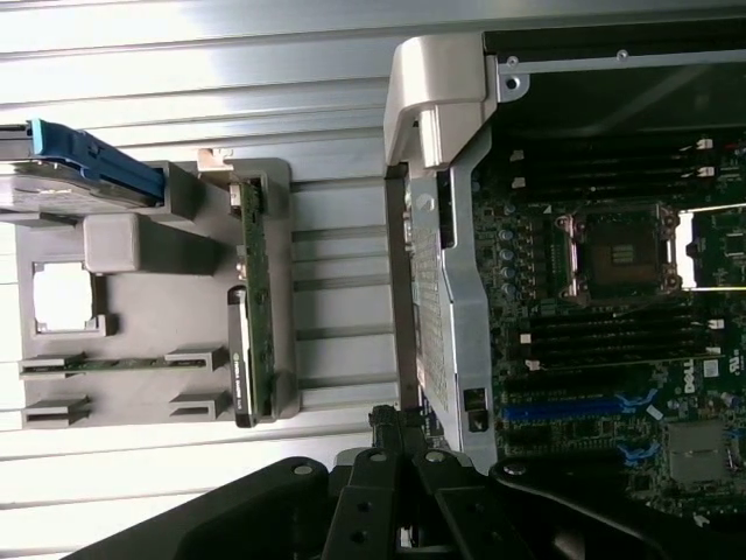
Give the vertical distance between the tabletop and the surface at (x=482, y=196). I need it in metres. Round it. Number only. 0.02
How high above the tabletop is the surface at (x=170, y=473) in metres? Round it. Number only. 0.00
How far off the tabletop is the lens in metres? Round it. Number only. 0.37
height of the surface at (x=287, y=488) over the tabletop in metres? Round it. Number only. 0.28
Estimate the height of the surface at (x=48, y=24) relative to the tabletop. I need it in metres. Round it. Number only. 0.00
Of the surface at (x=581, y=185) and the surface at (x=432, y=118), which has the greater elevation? surface at (x=432, y=118)
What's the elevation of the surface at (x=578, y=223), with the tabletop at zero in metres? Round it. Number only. 0.02
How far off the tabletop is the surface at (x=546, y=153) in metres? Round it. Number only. 0.02
